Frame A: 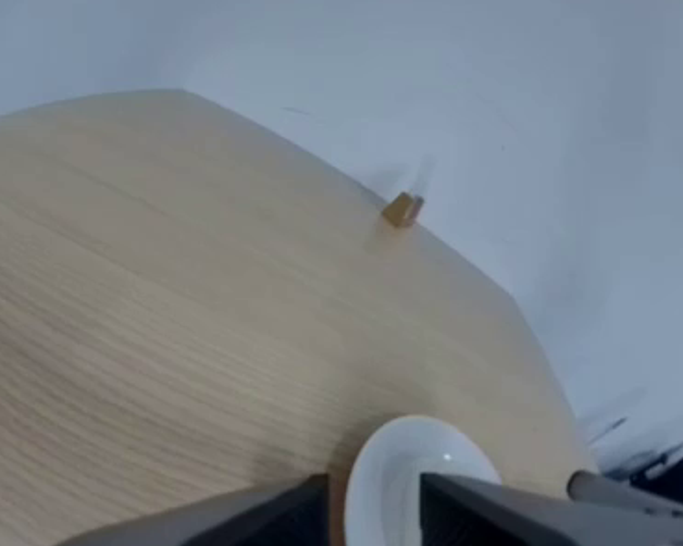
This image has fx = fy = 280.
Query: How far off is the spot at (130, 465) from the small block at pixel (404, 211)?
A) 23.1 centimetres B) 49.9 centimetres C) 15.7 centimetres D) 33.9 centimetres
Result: B
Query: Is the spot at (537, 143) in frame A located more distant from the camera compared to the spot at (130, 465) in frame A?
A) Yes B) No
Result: A
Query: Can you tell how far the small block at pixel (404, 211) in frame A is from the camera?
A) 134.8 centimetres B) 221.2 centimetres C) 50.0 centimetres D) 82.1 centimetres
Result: C
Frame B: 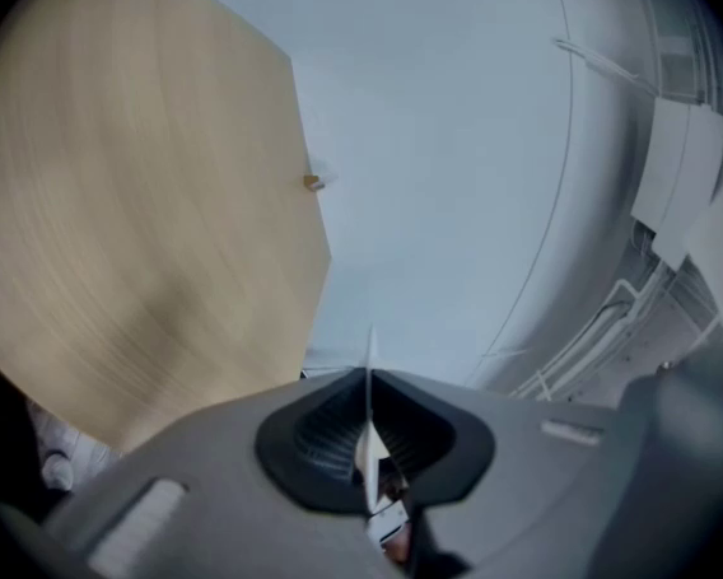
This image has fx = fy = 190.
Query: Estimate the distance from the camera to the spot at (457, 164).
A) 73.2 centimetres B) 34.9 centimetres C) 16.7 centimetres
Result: A
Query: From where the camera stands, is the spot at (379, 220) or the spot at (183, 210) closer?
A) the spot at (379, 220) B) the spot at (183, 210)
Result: B
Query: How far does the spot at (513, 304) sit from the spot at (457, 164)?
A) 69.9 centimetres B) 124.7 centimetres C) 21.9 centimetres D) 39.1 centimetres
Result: B
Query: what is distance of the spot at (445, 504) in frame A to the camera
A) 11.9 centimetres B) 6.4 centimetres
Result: B
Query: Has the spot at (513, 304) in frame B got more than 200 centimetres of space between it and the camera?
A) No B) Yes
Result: A
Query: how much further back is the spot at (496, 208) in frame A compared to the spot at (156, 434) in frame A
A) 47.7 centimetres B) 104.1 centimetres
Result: A
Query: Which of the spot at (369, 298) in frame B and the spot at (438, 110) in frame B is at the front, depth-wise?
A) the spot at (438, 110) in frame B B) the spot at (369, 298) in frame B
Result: A
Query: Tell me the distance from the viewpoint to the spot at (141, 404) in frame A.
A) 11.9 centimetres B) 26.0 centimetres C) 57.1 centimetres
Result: A
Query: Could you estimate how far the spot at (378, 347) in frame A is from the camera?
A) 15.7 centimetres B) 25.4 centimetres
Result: B
